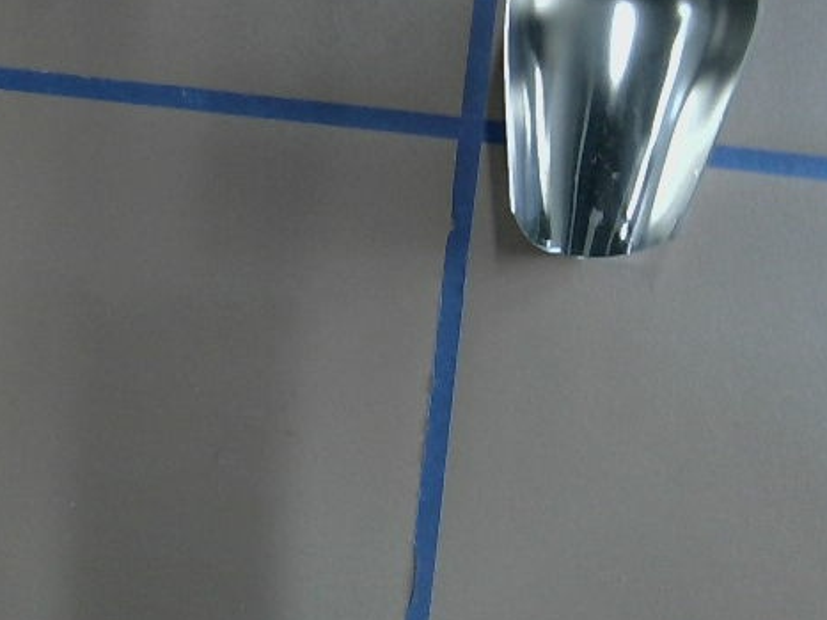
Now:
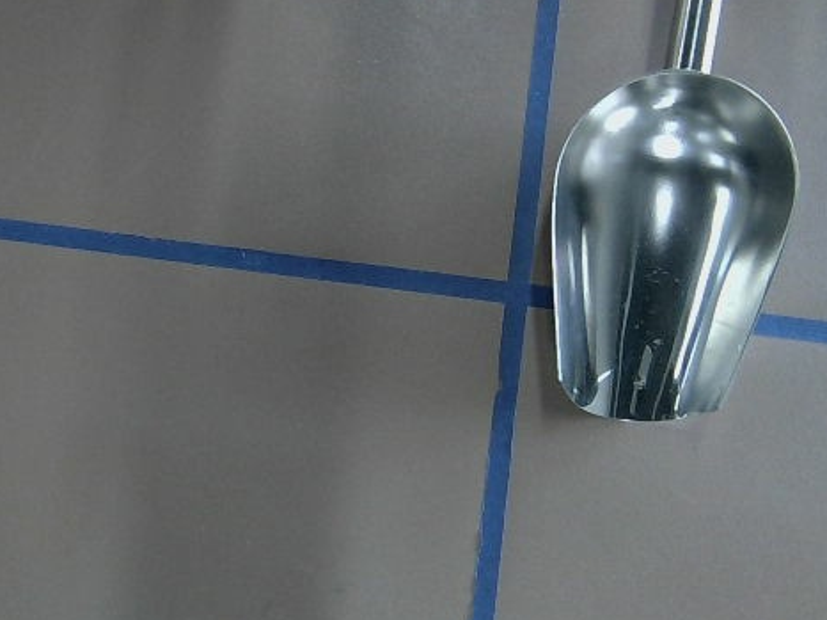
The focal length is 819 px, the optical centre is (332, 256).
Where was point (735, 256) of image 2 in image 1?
[695, 81]
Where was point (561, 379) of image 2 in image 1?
[515, 216]
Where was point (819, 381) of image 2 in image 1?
[779, 214]
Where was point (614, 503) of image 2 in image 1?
[568, 341]
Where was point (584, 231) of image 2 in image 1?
[539, 59]
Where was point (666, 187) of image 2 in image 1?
[625, 9]
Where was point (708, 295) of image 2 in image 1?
[667, 124]
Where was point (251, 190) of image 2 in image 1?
[189, 25]
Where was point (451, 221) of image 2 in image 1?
[402, 54]
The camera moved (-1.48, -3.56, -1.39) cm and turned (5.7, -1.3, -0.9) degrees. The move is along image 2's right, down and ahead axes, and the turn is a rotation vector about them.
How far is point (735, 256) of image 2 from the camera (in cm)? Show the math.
Match in image 1: (695, 81)
Lens distortion: small
With the camera's turn undone = (695, 81) rotated by (-5.7, 1.3, 0.9) degrees = (714, 169)
Parallax in y = 169 - 256 = -87 px
Pixels from centre = 169 - 256 = -87 px
Depth = (focal length * move down - pixels from centre * move ahead) / parallax = (819 * (-3.56) - (-87) * (-1.39)) / (-87) = (-2915.64 - 120.93) / (-87) = -3036.57 / (-87) = 34.9 cm
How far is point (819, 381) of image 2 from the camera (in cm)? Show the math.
Match in image 1: (779, 214)
Lens distortion: small
With the camera's turn undone = (779, 214) rotated by (-5.7, 1.3, 0.9) degrees = (804, 303)
Parallax in y = 303 - 381 = -78 px
Pixels from centre = 303 - 256 = 47 px
Depth = (focal length * move down - pixels from centre * move ahead) / parallax = (819 * (-3.56) - 47 * (-1.39)) / (-78) = (-2915.64 - (-65.33)) / (-78) = -2850.31 / (-78) = 36.5 cm
